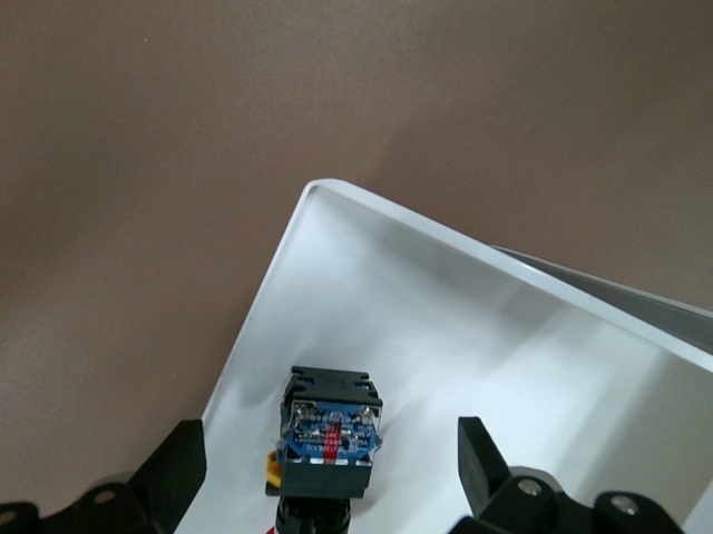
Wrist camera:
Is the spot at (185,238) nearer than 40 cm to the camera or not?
Yes.
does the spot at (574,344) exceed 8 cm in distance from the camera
Yes.
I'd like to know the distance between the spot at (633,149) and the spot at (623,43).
7.8 cm.
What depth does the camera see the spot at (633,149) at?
33.5 cm.
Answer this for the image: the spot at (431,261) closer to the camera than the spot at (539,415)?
Yes.
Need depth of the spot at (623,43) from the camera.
31.5 cm.
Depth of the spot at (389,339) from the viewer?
17.7 cm.
